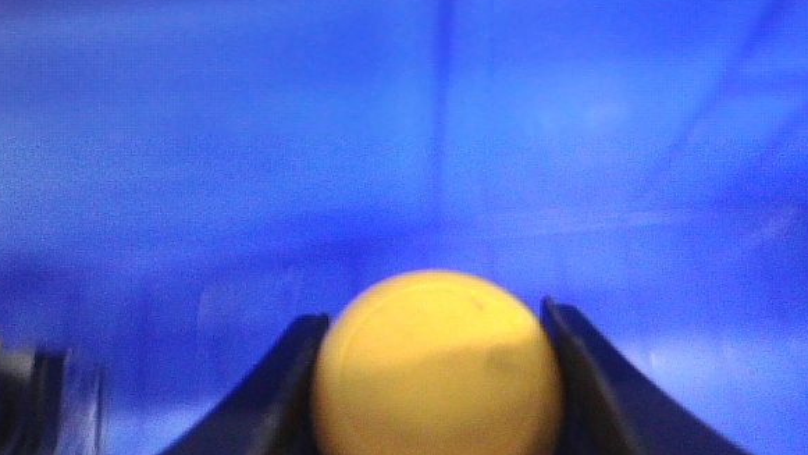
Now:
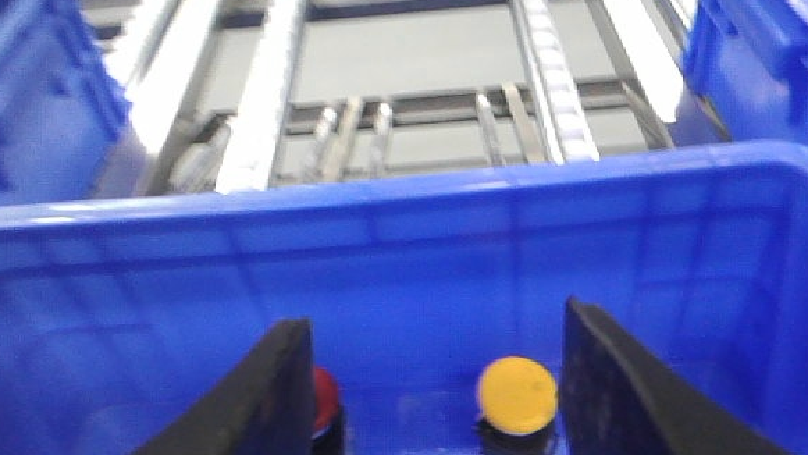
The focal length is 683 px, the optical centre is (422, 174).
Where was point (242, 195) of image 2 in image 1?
out of view
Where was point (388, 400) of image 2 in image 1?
[184, 296]
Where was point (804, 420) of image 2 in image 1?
out of view
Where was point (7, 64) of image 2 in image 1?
out of view
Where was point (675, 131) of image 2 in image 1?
out of view
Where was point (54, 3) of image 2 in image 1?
out of view
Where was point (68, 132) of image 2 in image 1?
out of view
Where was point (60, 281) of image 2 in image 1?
out of view
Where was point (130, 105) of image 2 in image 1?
out of view
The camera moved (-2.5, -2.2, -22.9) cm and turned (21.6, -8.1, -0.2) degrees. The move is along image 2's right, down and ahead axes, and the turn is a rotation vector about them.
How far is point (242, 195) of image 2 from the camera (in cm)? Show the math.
Same point in image 1: out of view, so can't triangulate
Estimated depth ≈ 33.1 cm
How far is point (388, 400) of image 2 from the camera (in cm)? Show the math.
Same point in image 1: (184, 296)
Lens distortion: small
Corrected for the turn = (184, 296) rotated by (-21.6, 8.1, 0.2) degrees = (261, 583)
Disparity in y = 583 - 400 = 183 px
Pixels from centre = 583 - 174 = 409 px
Depth = (focal length × move down - pixels from centre × move ahead) / disparity = (683 × (-2.2) - 409 × (-22.9)) / 183 = (-1502.6 - (-9366.1)) / 183 = 7863.5 / 183 = 43.0 cm
